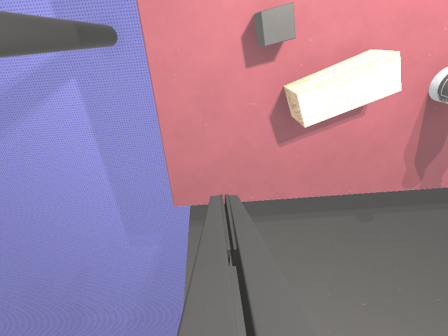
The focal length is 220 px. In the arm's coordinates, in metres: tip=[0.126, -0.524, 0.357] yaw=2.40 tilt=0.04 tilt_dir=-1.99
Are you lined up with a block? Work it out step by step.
Block: pixel (275, 24)
Where the gripper would land: (208, 87)
Error right in the image ≈ 0.086 m
Error up in the image ≈ 0.085 m
Image right, in the arm's axes = (cos(yaw), sin(yaw)) = (cos(2.40), sin(2.40)) = (-0.737, 0.675)
Image up, in the arm's axes = (-sin(yaw), cos(yaw)) = (-0.675, -0.737)
Move = error right · image right + error up · image up = 0.086 · (-0.737, 0.675) + 0.085 · (-0.675, -0.737) = (-0.121, -0.005) m
Target = tip + move = (0.126, -0.524) + (-0.121, -0.005) = (0.005, -0.529) m
Distance to move = √((-0.121)² + (-0.005)²) = 0.121 m
Lined up (within 0.02 m)? 0.121 ≥ 0.02, so no
